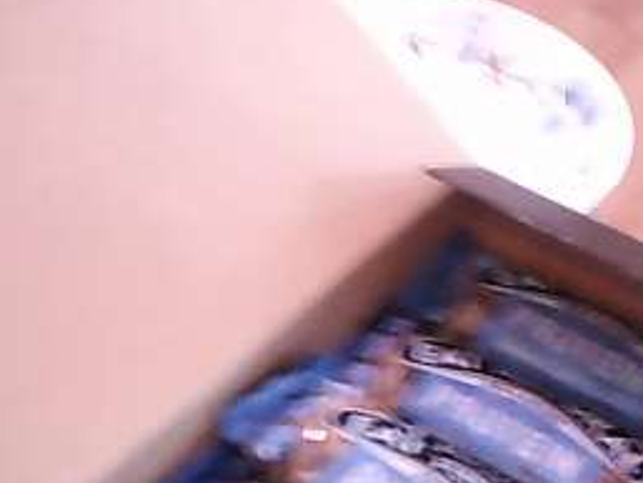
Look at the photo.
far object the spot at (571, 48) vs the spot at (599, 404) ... The spot at (571, 48)
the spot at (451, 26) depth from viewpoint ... 58.4 cm
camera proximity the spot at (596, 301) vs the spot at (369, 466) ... The spot at (369, 466)
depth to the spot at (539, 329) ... 37.5 cm
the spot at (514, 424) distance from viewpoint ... 34.5 cm
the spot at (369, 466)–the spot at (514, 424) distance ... 6.3 cm
